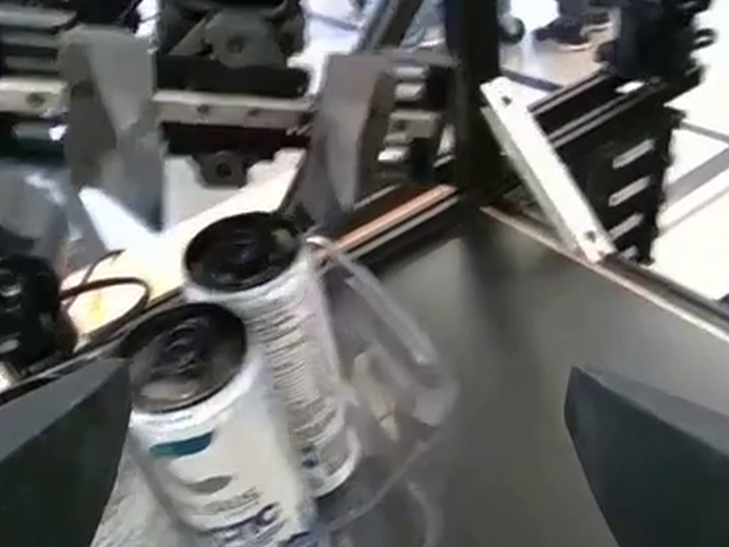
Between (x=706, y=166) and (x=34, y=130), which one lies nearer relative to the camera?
(x=34, y=130)

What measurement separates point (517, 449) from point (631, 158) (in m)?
0.370

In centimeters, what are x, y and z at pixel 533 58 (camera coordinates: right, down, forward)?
(77.0, -99.5, 304.8)

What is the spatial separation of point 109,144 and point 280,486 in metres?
0.144

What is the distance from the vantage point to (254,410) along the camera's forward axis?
0.724ft

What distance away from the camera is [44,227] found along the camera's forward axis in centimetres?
36.2

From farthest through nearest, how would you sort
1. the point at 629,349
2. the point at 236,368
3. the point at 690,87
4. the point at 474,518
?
the point at 690,87 → the point at 629,349 → the point at 474,518 → the point at 236,368

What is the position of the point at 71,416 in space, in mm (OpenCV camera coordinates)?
(-38, 19, 79)

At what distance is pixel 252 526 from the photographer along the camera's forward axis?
247 millimetres

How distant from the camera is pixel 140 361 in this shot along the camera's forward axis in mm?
225

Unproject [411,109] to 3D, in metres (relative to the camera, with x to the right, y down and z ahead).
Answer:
(0.019, -0.069, 0.272)

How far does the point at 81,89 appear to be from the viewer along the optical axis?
21.0 cm

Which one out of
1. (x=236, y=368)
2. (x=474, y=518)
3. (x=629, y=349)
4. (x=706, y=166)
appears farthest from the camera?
(x=706, y=166)

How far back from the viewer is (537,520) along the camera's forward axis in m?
0.335

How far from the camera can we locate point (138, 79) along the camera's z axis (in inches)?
8.29

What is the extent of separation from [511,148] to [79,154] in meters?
0.350

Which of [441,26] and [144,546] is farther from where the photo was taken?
[441,26]

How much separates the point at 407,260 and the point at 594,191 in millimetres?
221

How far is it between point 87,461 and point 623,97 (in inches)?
24.71

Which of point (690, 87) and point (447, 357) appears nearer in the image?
point (447, 357)

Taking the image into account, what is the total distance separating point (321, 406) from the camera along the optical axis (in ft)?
0.863

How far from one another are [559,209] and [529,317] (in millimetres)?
92

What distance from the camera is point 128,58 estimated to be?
21.0 cm
